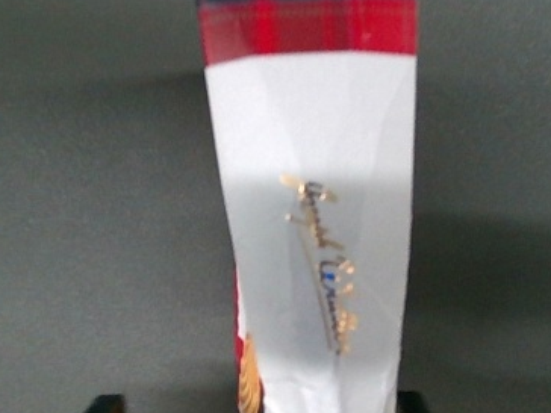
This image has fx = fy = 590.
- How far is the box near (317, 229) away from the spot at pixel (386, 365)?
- 2.8cm
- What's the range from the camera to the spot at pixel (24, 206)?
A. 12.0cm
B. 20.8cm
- B
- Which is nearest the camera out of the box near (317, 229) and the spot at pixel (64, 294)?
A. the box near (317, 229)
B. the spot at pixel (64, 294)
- A
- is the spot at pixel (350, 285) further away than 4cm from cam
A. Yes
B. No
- A
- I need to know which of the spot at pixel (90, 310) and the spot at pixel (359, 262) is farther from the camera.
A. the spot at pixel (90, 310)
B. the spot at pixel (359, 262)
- A
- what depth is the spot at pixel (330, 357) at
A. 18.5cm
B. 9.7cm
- B
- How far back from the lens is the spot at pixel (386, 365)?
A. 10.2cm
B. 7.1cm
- A
